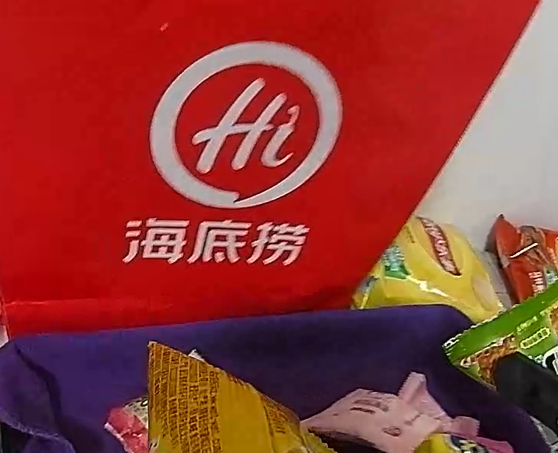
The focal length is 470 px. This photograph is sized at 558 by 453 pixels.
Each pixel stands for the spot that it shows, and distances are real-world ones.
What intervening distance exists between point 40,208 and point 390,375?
25.1cm

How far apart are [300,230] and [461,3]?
144 millimetres

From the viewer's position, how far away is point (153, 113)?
181 mm

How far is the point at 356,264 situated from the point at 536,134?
31.0 cm

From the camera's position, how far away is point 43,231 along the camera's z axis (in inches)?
7.69

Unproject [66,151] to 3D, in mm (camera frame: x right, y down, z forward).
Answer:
(-83, -34, 175)

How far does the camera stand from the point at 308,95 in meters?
0.199

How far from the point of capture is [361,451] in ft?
0.842

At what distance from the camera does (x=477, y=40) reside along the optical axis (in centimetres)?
19.7

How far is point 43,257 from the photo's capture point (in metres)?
0.205

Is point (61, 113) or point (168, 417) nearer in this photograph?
point (168, 417)

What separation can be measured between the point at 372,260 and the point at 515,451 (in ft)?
0.548

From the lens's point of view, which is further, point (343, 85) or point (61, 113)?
point (343, 85)

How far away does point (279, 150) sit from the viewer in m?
0.215

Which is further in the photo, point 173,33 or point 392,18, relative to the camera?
point 392,18

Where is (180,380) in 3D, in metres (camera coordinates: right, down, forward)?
(-0.025, 0.039, 0.113)

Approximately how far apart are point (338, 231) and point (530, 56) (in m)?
0.287

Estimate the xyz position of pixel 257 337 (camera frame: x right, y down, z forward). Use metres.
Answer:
(-0.013, 0.067, 0.280)

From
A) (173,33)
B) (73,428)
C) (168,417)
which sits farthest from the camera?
(73,428)

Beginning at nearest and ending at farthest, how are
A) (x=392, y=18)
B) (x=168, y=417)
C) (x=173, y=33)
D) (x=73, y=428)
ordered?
(x=168, y=417) → (x=173, y=33) → (x=392, y=18) → (x=73, y=428)

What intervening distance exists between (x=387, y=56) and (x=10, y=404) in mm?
234

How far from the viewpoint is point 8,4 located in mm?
127

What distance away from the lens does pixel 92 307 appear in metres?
0.235
